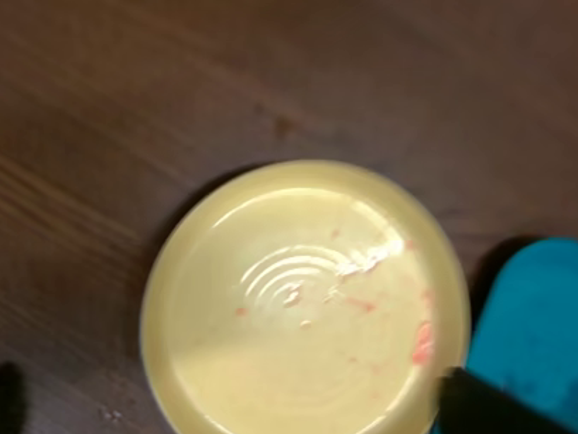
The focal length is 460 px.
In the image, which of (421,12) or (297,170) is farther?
(421,12)

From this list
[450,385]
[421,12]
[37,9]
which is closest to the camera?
[450,385]

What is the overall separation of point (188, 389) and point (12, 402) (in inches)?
7.19

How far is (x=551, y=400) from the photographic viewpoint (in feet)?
1.086

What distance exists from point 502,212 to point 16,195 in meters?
0.310

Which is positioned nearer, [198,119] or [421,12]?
[198,119]

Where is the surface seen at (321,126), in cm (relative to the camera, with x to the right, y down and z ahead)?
(1.9, -5.7, 29.6)

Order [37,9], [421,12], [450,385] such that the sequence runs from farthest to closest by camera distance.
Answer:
[421,12], [37,9], [450,385]

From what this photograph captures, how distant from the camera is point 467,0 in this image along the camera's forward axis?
1.076 ft

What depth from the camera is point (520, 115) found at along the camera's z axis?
33.6 centimetres

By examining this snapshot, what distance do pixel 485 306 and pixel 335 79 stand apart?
176 millimetres

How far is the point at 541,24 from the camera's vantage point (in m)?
0.343

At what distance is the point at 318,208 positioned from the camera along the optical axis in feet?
0.900

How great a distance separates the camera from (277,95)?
289 mm

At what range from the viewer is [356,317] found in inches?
11.14

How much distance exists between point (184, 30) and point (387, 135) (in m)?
0.144

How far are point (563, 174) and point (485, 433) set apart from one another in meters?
0.313

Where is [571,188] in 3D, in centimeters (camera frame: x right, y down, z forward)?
(19.6, -2.0, 34.5)

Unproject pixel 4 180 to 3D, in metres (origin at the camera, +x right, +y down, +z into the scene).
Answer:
(-0.161, -0.021, 0.242)

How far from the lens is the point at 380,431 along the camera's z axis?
0.925 feet

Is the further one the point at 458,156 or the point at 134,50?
the point at 458,156

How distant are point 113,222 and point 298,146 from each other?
122 mm

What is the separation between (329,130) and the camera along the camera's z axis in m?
0.297
